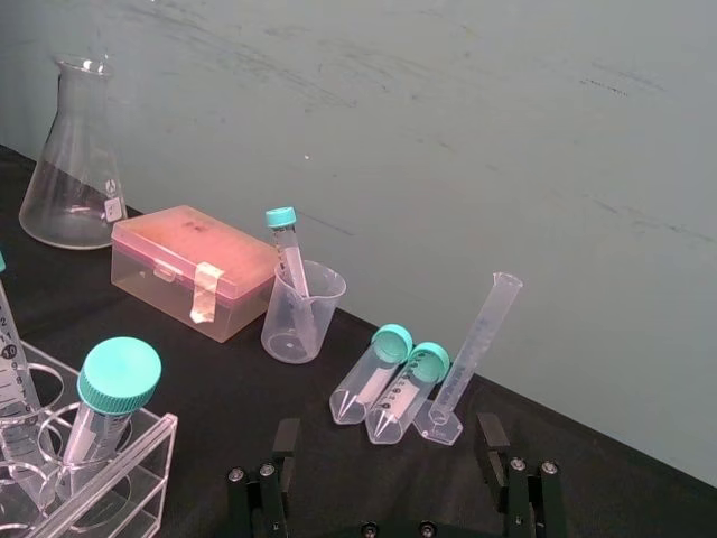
Am I right that the spot at (373, 510) is closer to the camera than the spot at (630, 355), or not? Answer yes or no. yes
What's the z-distance of the spot at (653, 517) from the camera (mm)? A rough figure will do. Spell it out. three hundred thirty-four millimetres
farther from camera: the spot at (170, 100) or the spot at (613, 294)? the spot at (170, 100)
Give me the range from the camera to the spot at (332, 504). I need it in mm. A rough figure will do. Spell it out. two hundred fifty-eight millimetres
Give the depth of the spot at (577, 498) relative to the camera. I need it in mm. A rough figure will do. Spell it out. three hundred twenty-six millimetres
what's the real distance the spot at (577, 498) to the spot at (613, 294)
I need it in mm. A rough figure will do. Spell it out. three hundred sixty-four millimetres
